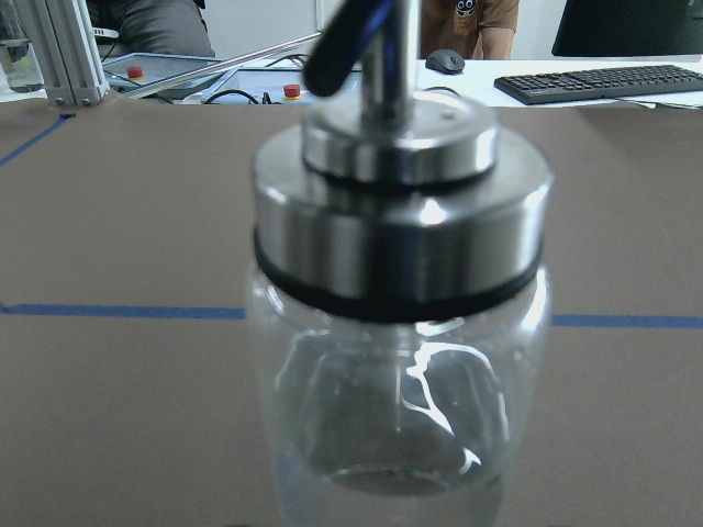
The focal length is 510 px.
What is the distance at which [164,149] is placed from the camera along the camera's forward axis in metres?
0.514

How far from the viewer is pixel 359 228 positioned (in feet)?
0.230

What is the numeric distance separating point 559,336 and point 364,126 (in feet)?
0.820

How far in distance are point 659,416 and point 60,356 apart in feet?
1.011

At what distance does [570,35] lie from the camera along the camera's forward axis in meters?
0.682

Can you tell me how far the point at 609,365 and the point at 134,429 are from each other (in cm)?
24.3

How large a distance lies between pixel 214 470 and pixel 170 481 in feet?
0.060

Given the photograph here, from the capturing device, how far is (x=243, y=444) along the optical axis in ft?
0.756

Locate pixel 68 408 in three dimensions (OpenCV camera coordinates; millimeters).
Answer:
(-138, 72, 246)

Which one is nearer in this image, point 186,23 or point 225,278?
point 225,278

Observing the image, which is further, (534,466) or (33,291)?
(33,291)

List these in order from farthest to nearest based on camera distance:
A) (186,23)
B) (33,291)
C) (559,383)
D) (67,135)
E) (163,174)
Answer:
(186,23), (67,135), (163,174), (33,291), (559,383)

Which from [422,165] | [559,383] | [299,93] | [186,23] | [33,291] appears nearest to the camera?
[422,165]

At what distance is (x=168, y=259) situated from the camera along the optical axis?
35.2cm

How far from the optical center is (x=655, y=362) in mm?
273

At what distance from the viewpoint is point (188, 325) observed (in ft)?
0.973

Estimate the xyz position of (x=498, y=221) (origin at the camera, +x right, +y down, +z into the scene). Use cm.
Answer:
(4.8, -1.3, 16.8)

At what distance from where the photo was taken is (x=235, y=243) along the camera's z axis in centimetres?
37.0

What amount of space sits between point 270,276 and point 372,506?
0.093 meters

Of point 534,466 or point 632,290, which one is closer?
point 534,466

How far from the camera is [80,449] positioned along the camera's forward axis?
22.7 cm

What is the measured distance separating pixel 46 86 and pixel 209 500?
23.09 inches

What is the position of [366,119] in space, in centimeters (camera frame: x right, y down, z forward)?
(0.2, -2.2, 8.0)
